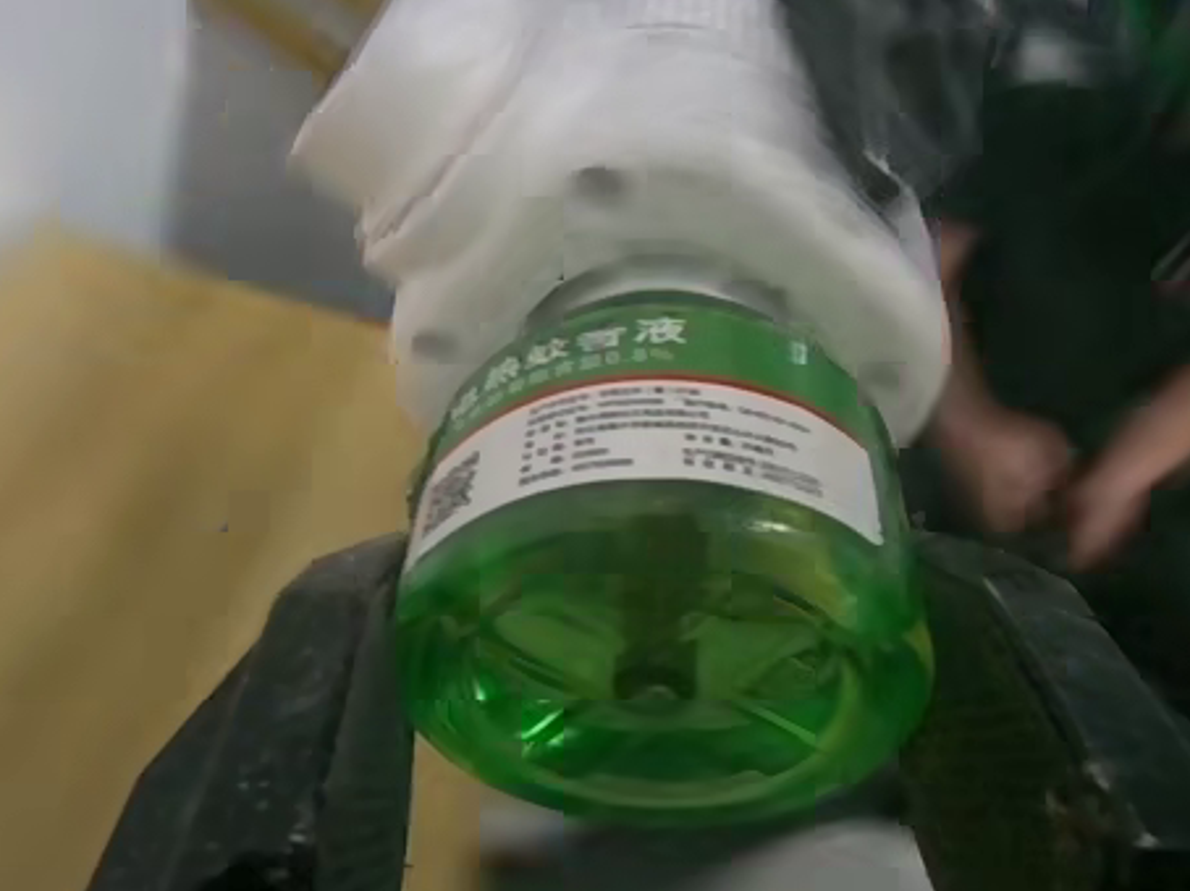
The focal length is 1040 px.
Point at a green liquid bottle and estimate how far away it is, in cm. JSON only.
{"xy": [659, 619], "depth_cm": 7.4}
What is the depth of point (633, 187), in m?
0.094
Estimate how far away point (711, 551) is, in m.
0.070
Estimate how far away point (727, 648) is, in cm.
7.6
